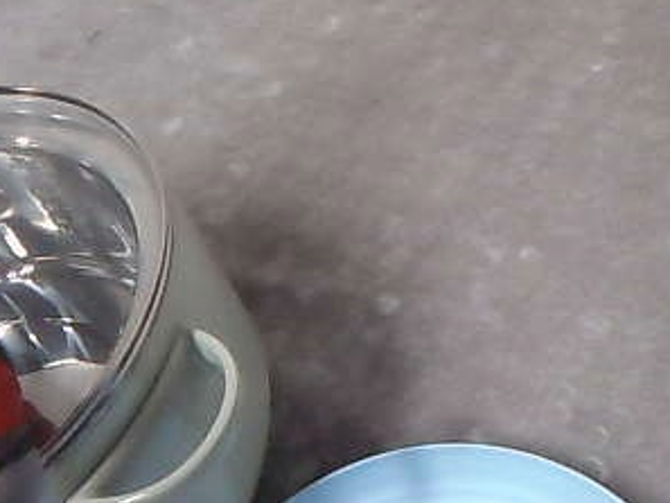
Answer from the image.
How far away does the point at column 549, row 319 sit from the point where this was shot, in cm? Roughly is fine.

Around 46 cm

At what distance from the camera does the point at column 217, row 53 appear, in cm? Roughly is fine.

Around 67 cm

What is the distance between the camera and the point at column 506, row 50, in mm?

Around 596 mm

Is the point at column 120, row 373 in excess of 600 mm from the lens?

No

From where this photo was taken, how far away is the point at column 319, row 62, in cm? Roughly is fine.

Around 63 cm

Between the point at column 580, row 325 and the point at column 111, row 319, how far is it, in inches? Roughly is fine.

Around 9 in

